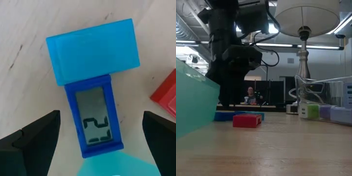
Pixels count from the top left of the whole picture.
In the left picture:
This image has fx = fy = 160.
(1) What distance lies between the grey display near (94, 120) and the tips of the gripper? Roughly is fine.
Solution: 0.02 metres
(2) State the up/down offset of the light blue block near (93, 50) from the gripper's pointing line in the end effector's frame. Roughly is fine.
Solution: up by 0.04 metres
